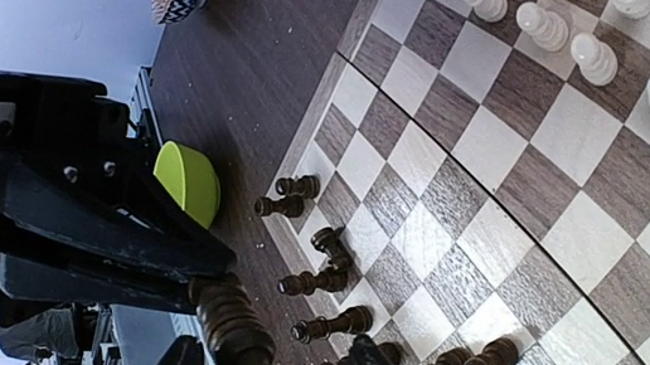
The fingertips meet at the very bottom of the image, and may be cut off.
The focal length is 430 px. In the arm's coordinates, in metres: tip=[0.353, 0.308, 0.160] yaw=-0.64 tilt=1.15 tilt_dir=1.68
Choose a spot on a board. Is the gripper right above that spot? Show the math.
Board: at (493, 181)
Where the gripper would land: (272, 354)
Offset right in the image ≈ -0.002 m
Offset up in the image ≈ 0.051 m
Image right, in the arm's axes = (cos(yaw), sin(yaw)) = (cos(-0.64), sin(-0.64)) = (0.802, -0.597)
Image up, in the arm's axes = (-sin(yaw), cos(yaw)) = (0.597, 0.802)
Move = offset right × image right + offset up × image up = -0.002 × (0.802, -0.597) + 0.051 × (0.597, 0.802) = (0.029, 0.042) m
Target = tip + move = (0.353, 0.308) + (0.029, 0.042) = (0.382, 0.350) m
Distance to move = √(0.029² + 0.042²) = 0.051 m
Lined up (within 0.02 m)? 0.051 ≥ 0.02, so no
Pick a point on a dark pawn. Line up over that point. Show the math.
Dark pawn: at (499, 355)
Where the gripper would land: (272, 354)
Offset right in the image ≈ 0.000 m
Offset up in the image ≈ -0.024 m
Image right, in the arm's axes = (cos(yaw), sin(yaw)) = (cos(-0.64), sin(-0.64)) = (0.802, -0.597)
Image up, in the arm's axes = (-sin(yaw), cos(yaw)) = (0.597, 0.802)
Move = offset right × image right + offset up × image up = 0.000 × (0.802, -0.597) + (-0.024) × (0.597, 0.802) = (-0.014, -0.019) m
Target = tip + move = (0.353, 0.308) + (-0.014, -0.019) = (0.339, 0.289) m
Distance to move = √((-0.014)² + (-0.019)²) = 0.024 m
Lined up to begin with (within 0.02 m)? 0.024 ≥ 0.02, so no
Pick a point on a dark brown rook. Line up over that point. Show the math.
Dark brown rook: at (330, 280)
Where the gripper would land: (272, 354)
Offset right in the image ≈ -0.108 m (measured in the arm's xy plane; from this camera angle, the point appears right of the landing spot)
Offset up in the image ≈ 0.011 m
Image right, in the arm's axes = (cos(yaw), sin(yaw)) = (cos(-0.64), sin(-0.64)) = (0.802, -0.597)
Image up, in the arm's axes = (-sin(yaw), cos(yaw)) = (0.597, 0.802)
Move = offset right × image right + offset up × image up = -0.108 × (0.802, -0.597) + 0.011 × (0.597, 0.802) = (-0.080, 0.073) m
Target = tip + move = (0.353, 0.308) + (-0.080, 0.073) = (0.273, 0.381) m
Distance to move = √((-0.080)² + 0.073²) = 0.108 m
Lined up to begin with (within 0.02 m)? 0.108 ≥ 0.02, so no
